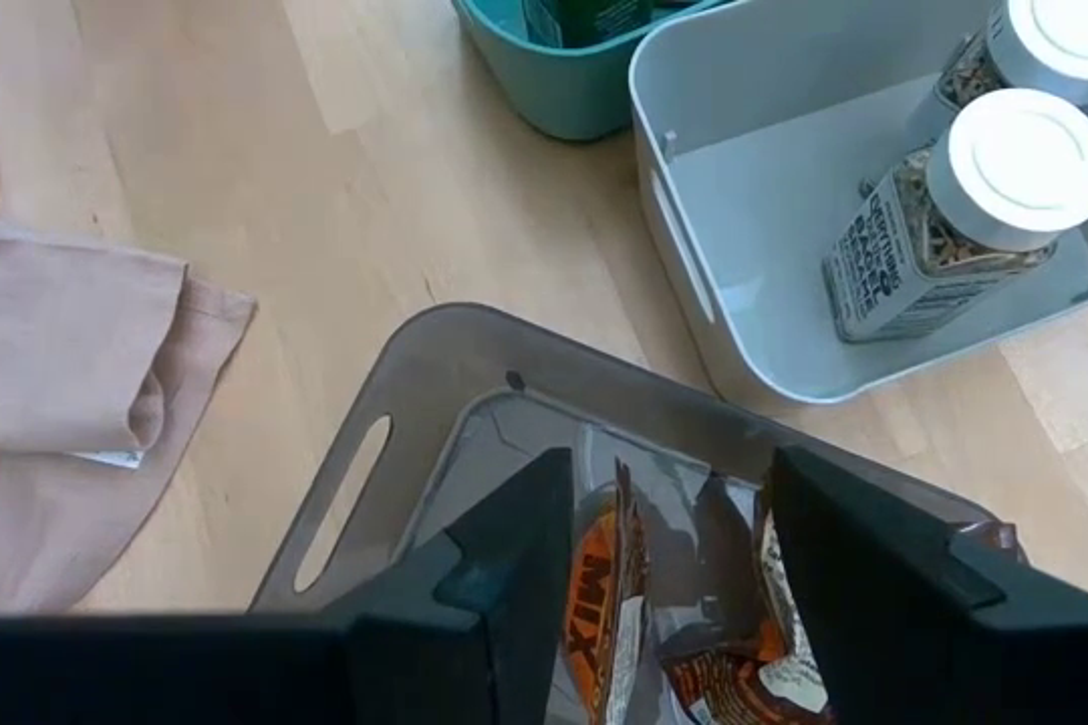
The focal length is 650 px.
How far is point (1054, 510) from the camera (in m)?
0.261
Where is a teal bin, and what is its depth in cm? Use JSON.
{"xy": [563, 83], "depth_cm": 24.1}
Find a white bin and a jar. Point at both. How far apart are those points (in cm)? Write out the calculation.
White bin: at (782, 83), depth: about 27.4 cm
Jar: at (966, 214), depth: about 17.8 cm
Gap across the image: about 8.1 cm
Depth gap = 27.4 - 17.8 = 9.6 cm
Straight-line distance = sqrt(gap across the image^2 + depth gap^2) = sqrt(8.1^2 + 9.6^2) = 12.6 cm
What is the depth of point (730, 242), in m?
0.287
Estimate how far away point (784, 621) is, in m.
0.202
